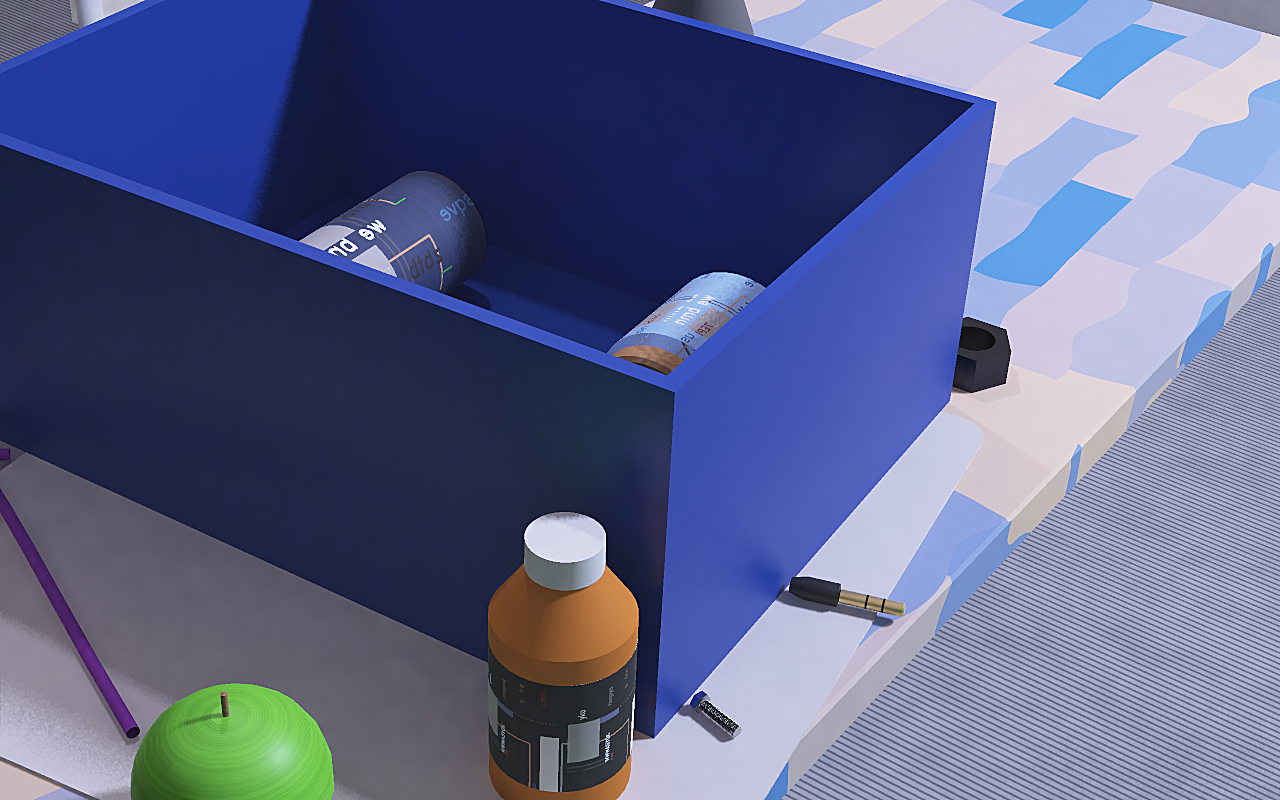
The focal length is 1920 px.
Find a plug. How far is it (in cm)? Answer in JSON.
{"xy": [837, 594], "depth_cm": 85.3}
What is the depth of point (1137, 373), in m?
1.033
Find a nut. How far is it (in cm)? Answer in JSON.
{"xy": [981, 356], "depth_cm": 100.3}
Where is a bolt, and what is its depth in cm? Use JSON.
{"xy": [714, 713], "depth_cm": 79.1}
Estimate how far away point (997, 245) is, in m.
1.145
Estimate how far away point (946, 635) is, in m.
2.202
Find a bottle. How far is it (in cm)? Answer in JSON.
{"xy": [562, 668], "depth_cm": 70.2}
